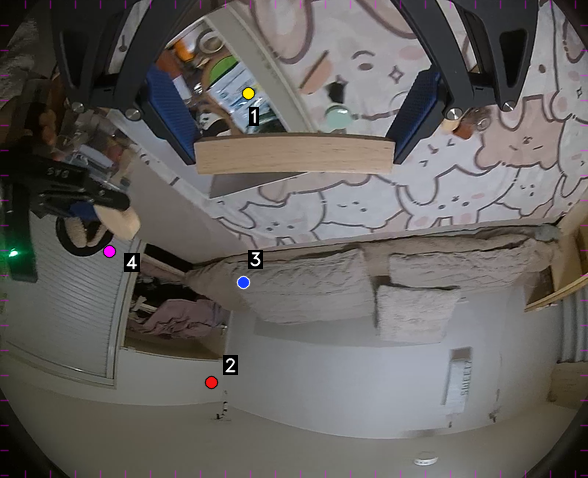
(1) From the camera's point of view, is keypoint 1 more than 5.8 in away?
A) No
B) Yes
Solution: B
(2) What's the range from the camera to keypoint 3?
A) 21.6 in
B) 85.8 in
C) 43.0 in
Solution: C
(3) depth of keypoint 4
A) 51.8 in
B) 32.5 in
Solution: B
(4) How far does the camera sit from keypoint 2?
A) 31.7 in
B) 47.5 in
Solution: B
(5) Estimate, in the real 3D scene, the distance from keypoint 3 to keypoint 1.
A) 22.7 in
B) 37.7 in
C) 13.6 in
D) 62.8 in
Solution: B
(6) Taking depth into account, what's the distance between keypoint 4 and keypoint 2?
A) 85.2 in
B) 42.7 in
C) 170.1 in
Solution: B
